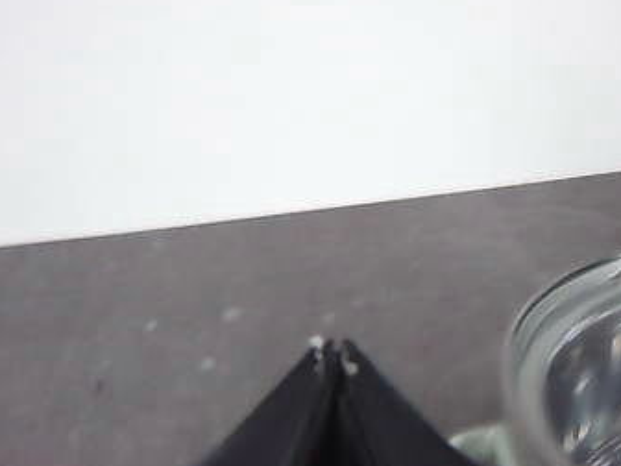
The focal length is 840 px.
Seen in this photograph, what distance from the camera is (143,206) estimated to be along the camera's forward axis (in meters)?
0.847

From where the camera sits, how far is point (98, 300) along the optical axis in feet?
2.379

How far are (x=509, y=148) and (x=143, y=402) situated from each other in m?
0.478

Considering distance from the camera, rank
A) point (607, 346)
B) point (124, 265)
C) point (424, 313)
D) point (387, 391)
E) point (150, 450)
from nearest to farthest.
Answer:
point (387, 391) → point (607, 346) → point (150, 450) → point (424, 313) → point (124, 265)

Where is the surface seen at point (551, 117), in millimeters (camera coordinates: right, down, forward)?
(251, -120, 861)

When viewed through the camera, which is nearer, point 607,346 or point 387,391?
point 387,391

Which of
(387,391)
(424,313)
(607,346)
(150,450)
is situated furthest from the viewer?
(424,313)

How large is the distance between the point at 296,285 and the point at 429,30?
0.290 metres

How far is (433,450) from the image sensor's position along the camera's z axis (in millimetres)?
95

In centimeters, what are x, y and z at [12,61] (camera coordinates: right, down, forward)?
(-27.1, -15.6, 76.8)

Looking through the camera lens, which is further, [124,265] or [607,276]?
[124,265]

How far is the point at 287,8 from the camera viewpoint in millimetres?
783

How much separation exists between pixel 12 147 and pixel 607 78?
1.951 feet

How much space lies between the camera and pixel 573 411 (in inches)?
14.23

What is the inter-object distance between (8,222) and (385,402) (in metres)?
0.791

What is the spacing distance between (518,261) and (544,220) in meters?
0.090

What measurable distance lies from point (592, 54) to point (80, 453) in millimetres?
613

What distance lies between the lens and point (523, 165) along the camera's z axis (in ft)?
2.885

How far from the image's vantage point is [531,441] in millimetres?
293

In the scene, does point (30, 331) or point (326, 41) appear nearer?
point (30, 331)

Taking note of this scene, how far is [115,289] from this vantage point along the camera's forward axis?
2.444 feet

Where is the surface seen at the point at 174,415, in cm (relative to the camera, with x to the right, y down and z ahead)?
(-9.0, 12.0, 56.4)

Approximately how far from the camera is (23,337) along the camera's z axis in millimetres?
679
